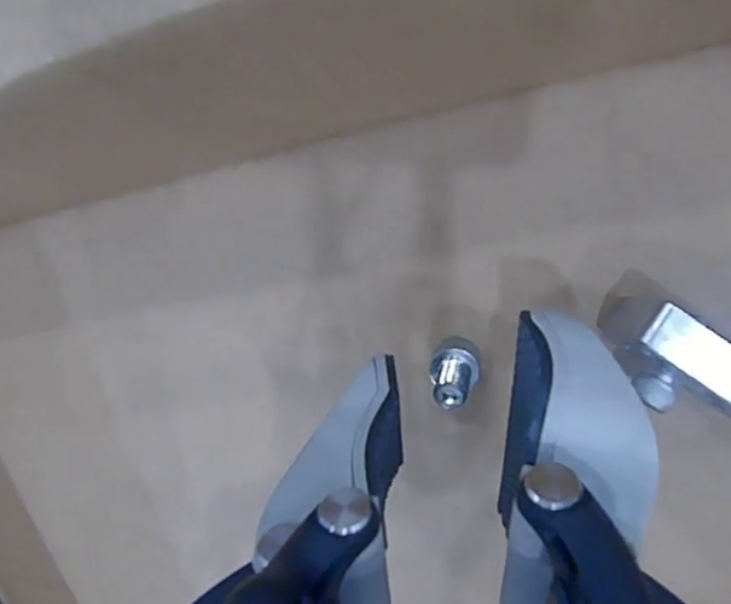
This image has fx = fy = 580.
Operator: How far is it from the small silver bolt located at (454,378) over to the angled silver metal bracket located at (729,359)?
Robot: I'd say 5.8 centimeters.
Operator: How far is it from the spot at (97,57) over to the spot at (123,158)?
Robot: I'd say 4.7 centimeters.
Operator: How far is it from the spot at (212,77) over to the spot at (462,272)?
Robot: I'd say 7.1 centimeters.
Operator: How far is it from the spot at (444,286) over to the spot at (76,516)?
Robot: I'd say 13.8 centimeters.
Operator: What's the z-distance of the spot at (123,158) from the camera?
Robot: That's 12.2 centimeters.
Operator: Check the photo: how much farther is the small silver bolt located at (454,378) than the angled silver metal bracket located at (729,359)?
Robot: 2.9 centimeters more distance.
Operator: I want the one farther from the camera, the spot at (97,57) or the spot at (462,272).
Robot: The farther one is the spot at (462,272).
